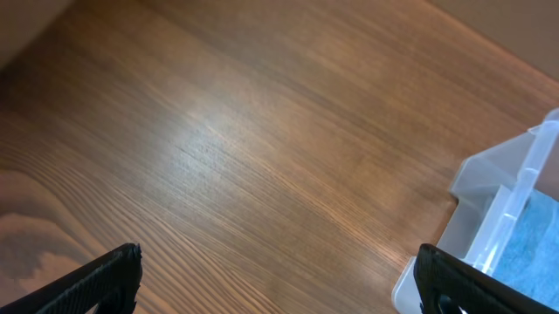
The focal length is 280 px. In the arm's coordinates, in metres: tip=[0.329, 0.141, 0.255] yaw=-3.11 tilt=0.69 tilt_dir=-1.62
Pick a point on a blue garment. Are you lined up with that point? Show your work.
Blue garment: at (527, 270)
Where the gripper would land if lowered vertically: (263, 232)
Gap right in the picture ≈ 0.279 m
Gap up in the picture ≈ -0.036 m
Picture right, in the arm's axes = (cos(yaw), sin(yaw)) = (cos(-3.11), sin(-3.11)) = (-1.000, -0.032)
Picture up, in the arm's axes = (-sin(yaw), cos(yaw)) = (0.032, -1.000)
Move = gap right · picture right + gap up · picture up = 0.279 · (-1.000, -0.032) + (-0.036) · (0.032, -1.000) = (-0.280, 0.027) m
New position = tip + move = (0.329, 0.141) + (-0.280, 0.027) = (0.049, 0.168) m
Distance to move = √((-0.280)² + 0.027²) = 0.281 m
Lined up (within 0.02 m)? 0.281 ≥ 0.02, so no
